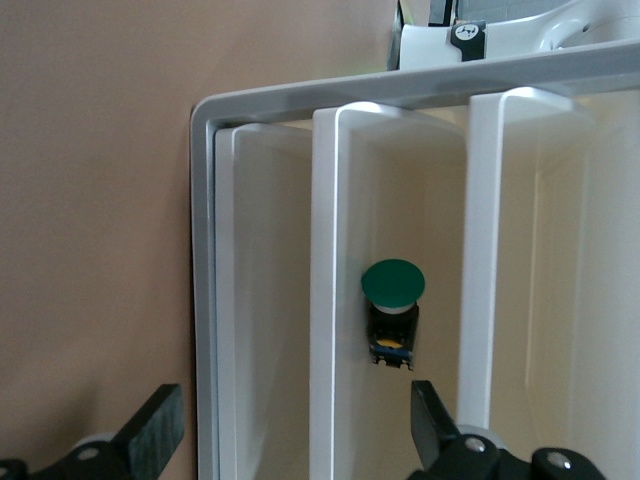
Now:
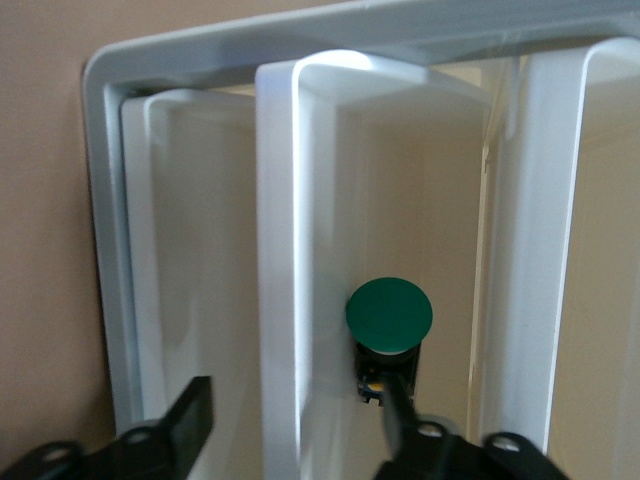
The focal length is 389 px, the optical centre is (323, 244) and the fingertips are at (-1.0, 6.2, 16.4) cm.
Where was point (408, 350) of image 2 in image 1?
[407, 311]
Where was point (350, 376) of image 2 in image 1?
[364, 338]
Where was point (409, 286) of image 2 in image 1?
[408, 263]
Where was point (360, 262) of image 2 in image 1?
[373, 247]
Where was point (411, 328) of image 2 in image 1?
[409, 292]
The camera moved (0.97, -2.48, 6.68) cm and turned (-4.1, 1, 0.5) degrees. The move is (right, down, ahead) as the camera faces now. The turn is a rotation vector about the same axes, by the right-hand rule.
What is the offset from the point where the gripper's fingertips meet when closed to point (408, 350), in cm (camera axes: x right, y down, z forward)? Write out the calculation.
Match in image 1: (407, 311)
Lens distortion: small
With the camera's turn undone = (407, 311) rotated by (4.1, -1, -0.5) degrees = (400, 282)
Disparity in y = 282 − 350 = -68 px
Pixels from centre = 282 − 244 = 38 px
Depth = (focal length × move down − pixels from centre × move ahead) / disparity = (389 × (-2.48) − 38 × 6.68) / (-68) = (-964.72 − 253.84) / (-68) = -1218.56 / (-68) = 17.9 cm
Right of the camera = (x − centre x) × depth / focal length = (408 − 323) × 17.9 / 389 = 3.9 cm
Down from the camera = (y − centre y) × depth / focal length = (350 − 244) × 17.9 / 389 = 4.9 cm
Offset = (right, down, depth) − fingertips = (3.9, 4.9, 17.9) − (-1.0, 6.2, 16.4) = (4.9, -1.3, 1.5) cm
Between the fingers? no
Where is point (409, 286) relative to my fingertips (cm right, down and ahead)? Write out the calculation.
Match in image 1: (408, 263)
Lens distortion: small
With the camera's turn undone = (408, 263) rotated by (4.1, -1, -0.5) degrees = (401, 234)
Disparity in y = 234 − 286 = -52 px
Pixels from centre = 234 − 244 = -10 px
Depth = (focal length × move down − pixels from centre × move ahead) / disparity = (389 × (-2.48) − (-10) × 6.68) / (-52) = (-964.72 − (-66.8)) / (-52) = -897.92 / (-52) = 17.3 cm
Right of the camera = (x − centre x) × depth / focal length = (409 − 323) × 17.3 / 389 = 3.8 cm
Down from the camera = (y − centre y) × depth / focal length = (286 − 244) × 17.3 / 389 = 1.9 cm
Offset = (right, down, depth) − fingertips = (3.8, 1.9, 17.3) − (-1.0, 6.2, 16.4) = (4.8, -4.3, 0.9) cm
Between the fingers? no
